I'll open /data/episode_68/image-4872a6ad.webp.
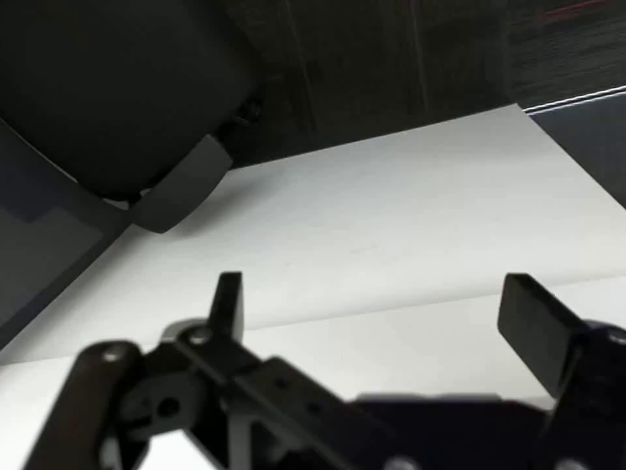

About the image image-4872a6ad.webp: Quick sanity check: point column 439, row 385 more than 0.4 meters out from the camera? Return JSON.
{"answer": true}

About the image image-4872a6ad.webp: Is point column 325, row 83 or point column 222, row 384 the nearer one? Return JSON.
{"answer": "point column 222, row 384"}

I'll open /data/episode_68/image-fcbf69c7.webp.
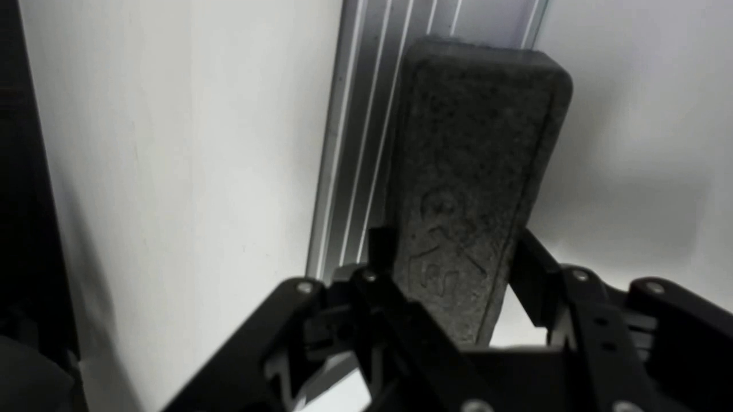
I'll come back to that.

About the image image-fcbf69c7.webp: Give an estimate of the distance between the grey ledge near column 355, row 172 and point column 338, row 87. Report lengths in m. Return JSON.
{"answer_m": 0.03}

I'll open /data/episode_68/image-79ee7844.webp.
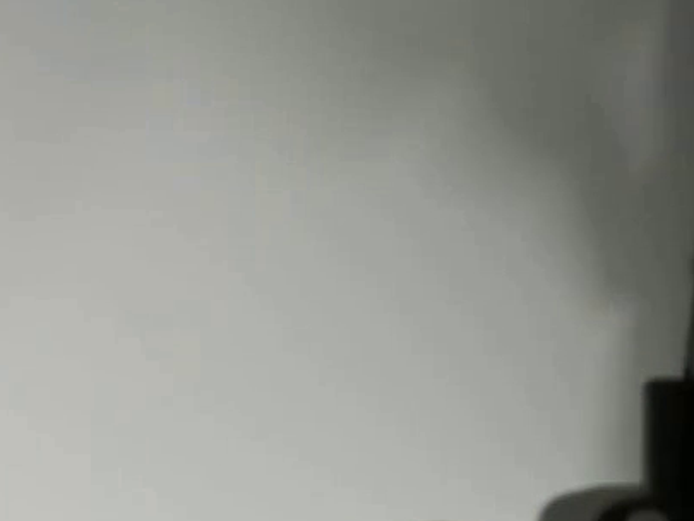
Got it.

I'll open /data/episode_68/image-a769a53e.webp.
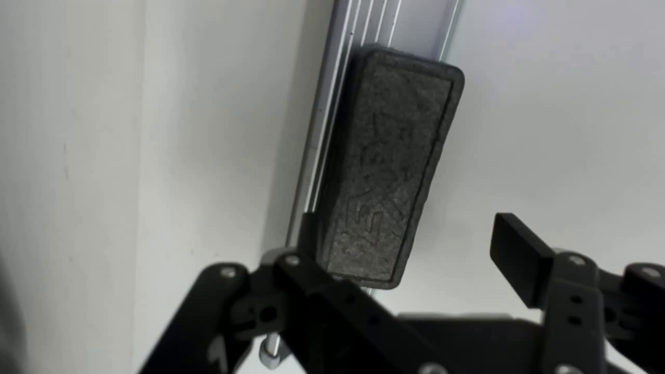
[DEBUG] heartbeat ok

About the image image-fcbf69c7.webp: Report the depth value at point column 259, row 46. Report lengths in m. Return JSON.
{"answer_m": 0.28}

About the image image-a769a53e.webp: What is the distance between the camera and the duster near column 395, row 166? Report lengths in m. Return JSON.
{"answer_m": 0.19}

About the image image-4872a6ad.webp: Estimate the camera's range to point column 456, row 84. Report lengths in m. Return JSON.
{"answer_m": 1.38}

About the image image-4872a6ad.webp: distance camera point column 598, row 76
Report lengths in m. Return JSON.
{"answer_m": 1.35}

